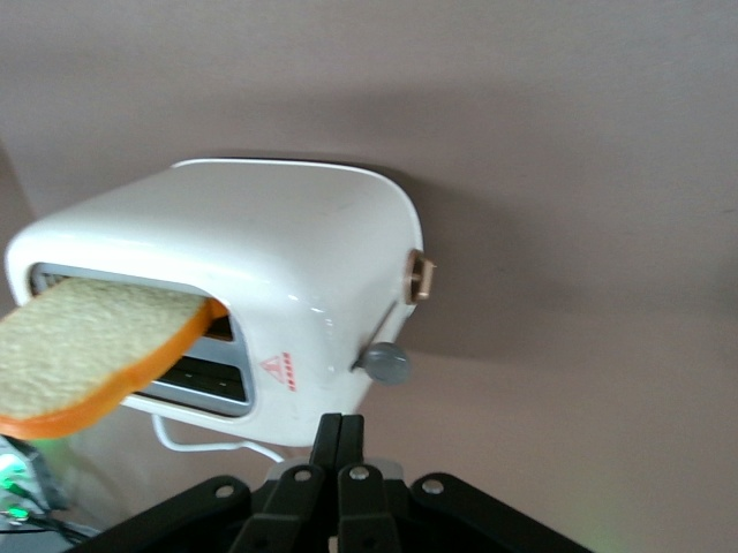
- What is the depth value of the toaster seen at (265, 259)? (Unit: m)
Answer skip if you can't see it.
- From where the picture was taken, the toaster seen at (265, 259) is about 0.208 m away.
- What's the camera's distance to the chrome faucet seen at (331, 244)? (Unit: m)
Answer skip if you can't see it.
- skip
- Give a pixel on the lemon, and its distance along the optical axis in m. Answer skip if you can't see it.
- skip
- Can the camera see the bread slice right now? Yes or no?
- yes
